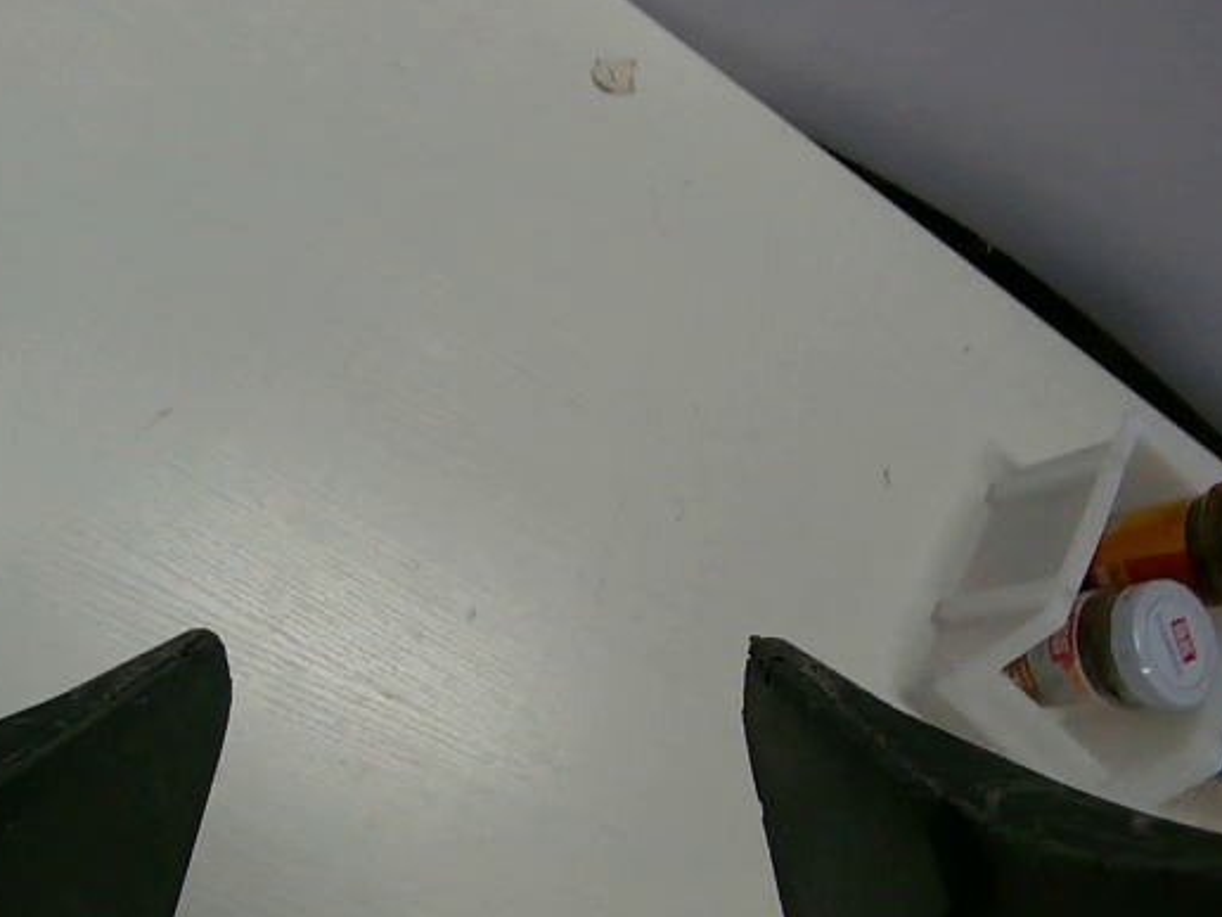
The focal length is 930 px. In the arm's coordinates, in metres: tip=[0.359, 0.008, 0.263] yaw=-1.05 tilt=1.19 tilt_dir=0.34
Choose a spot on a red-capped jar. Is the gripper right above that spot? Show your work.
Red-capped jar: at (1220, 541)
Going straight down, the gripper lands at: (251, 741)
Gap right in the image ~ 0.423 m
Gap up in the image ~ 0.098 m
Image right, in the arm's axes = (cos(yaw), sin(yaw)) = (cos(-1.05), sin(-1.05)) = (0.498, -0.867)
Image up, in the arm's axes = (-sin(yaw), cos(yaw)) = (0.867, 0.498)
Move = gap right * image right + gap up * image up = 0.423 * (0.498, -0.867) + 0.098 * (0.867, 0.498) = (0.296, -0.318) m
Goal = tip + move = (0.359, 0.008) + (0.296, -0.318) = (0.655, -0.310) m
Length of the move = sqrt(0.296**2 + (-0.318)**2) = 0.434 m
Lined up (within 0.02 m)? 0.434 >= 0.02, so no
